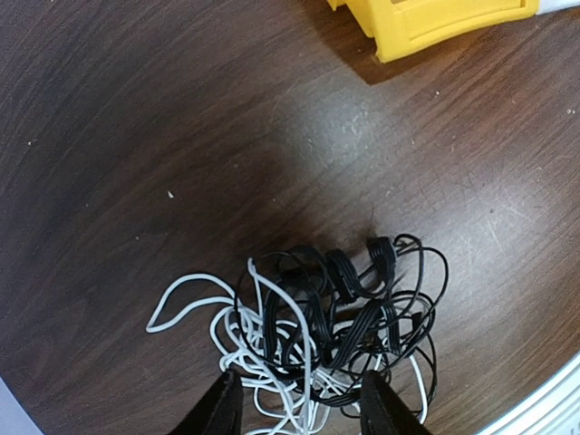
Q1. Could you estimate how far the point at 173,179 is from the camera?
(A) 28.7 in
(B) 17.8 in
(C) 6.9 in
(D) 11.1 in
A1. (C) 6.9 in

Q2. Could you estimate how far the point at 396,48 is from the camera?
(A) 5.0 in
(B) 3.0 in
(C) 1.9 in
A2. (A) 5.0 in

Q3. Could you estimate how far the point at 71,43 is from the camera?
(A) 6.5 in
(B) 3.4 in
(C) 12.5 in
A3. (A) 6.5 in

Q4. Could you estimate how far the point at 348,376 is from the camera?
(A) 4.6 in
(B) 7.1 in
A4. (B) 7.1 in

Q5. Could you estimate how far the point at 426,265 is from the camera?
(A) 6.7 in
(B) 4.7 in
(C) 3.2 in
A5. (A) 6.7 in

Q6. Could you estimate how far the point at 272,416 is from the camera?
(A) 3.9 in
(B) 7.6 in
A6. (B) 7.6 in

